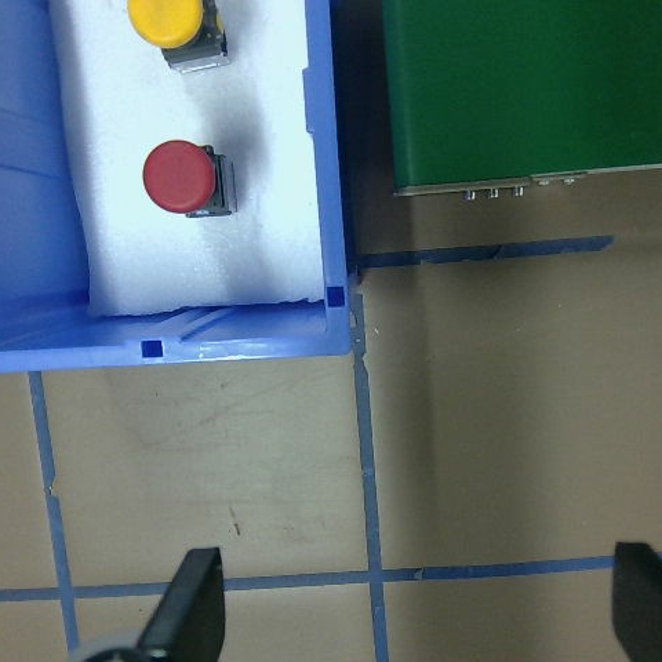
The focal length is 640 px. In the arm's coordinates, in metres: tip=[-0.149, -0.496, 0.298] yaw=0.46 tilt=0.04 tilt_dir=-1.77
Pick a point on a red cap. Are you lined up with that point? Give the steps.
Red cap: pixel (181, 171)
Going straight down, the gripper lands at: (391, 357)
Gap right in the picture ~ -0.116 m
Gap up in the picture ~ 0.119 m
Picture right, in the arm's axes = (cos(yaw), sin(yaw)) = (cos(0.46), sin(0.46)) = (0.896, 0.444)
Picture up, in the arm's axes = (-sin(yaw), cos(yaw)) = (-0.444, 0.896)
Move = gap right * picture right + gap up * picture up = -0.116 * (0.896, 0.444) + 0.119 * (-0.444, 0.896) = (-0.157, 0.055) m
New position = tip + move = (-0.149, -0.496) + (-0.157, 0.055) = (-0.306, -0.441) m
Distance to move = sqrt((-0.157)**2 + 0.055**2) = 0.166 m
Lined up (within 0.02 m)? 0.166 >= 0.02, so no
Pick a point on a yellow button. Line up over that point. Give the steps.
Yellow button: pixel (168, 24)
Going straight down, the gripper lands at: (391, 357)
Gap right in the picture ~ -0.117 m
Gap up in the picture ~ 0.194 m
Picture right, in the arm's axes = (cos(yaw), sin(yaw)) = (cos(0.46), sin(0.46)) = (0.896, 0.444)
Picture up, in the arm's axes = (-sin(yaw), cos(yaw)) = (-0.444, 0.896)
Move = gap right * picture right + gap up * picture up = -0.117 * (0.896, 0.444) + 0.194 * (-0.444, 0.896) = (-0.191, 0.122) m
New position = tip + move = (-0.149, -0.496) + (-0.191, 0.122) = (-0.340, -0.374) m
Distance to move = sqrt((-0.191)**2 + 0.122**2) = 0.227 m
Lined up already (within 0.02 m)? 0.227 >= 0.02, so no
